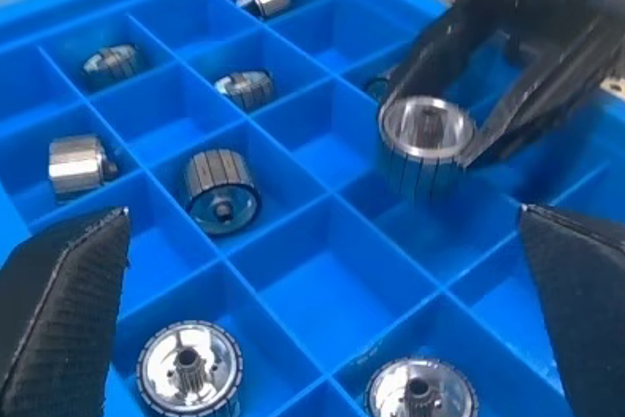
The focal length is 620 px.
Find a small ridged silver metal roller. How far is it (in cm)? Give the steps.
Pixel: (189, 362)
Edges: (137, 382), (240, 382)
Span in the image = 240 − 137 = 103 px
Actual span ≈ 3.3 cm
Depth = focal length × actual span ÷ span in the image = 620 × 3.3 ÷ 103 = 19.9 cm
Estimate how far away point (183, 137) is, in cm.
31.0
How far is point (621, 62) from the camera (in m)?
0.23
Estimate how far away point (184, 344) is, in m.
0.21
